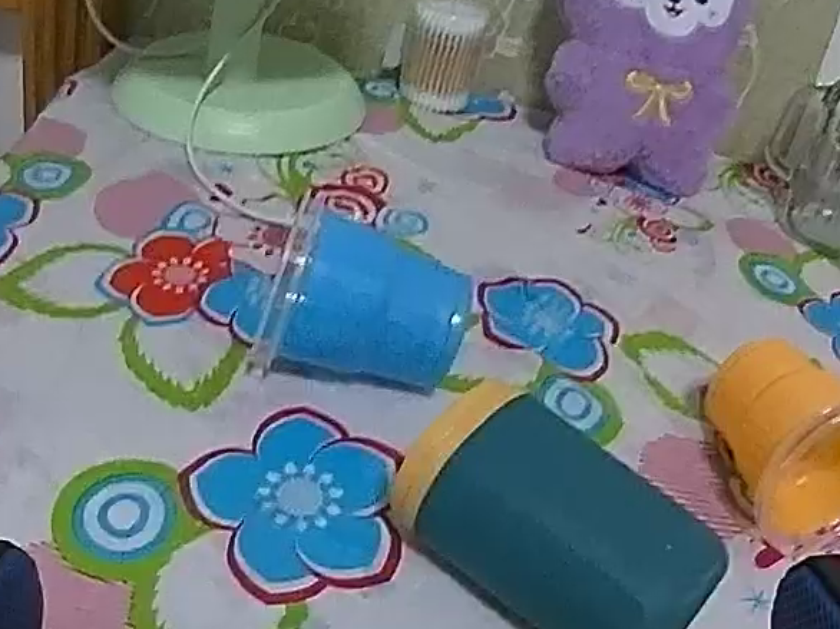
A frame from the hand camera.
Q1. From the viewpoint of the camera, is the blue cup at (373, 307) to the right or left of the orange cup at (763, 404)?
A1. left

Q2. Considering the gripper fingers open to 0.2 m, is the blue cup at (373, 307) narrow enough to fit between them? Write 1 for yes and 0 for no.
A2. 1

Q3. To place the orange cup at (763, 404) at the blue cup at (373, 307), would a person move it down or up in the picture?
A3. up

